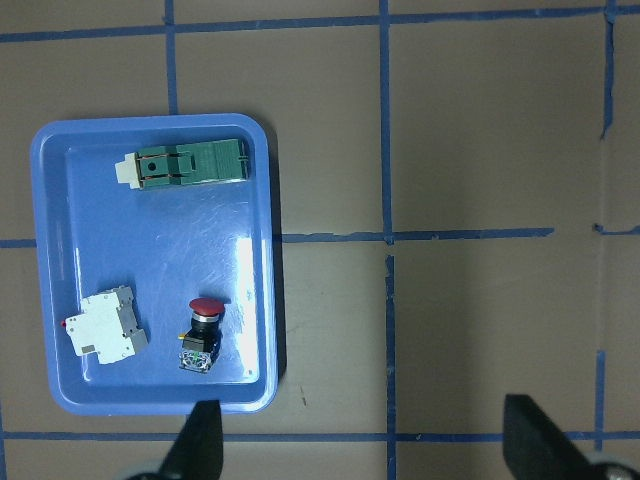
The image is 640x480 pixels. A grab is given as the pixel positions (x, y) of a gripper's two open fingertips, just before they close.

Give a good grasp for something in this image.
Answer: [[175, 326], [229, 338]]

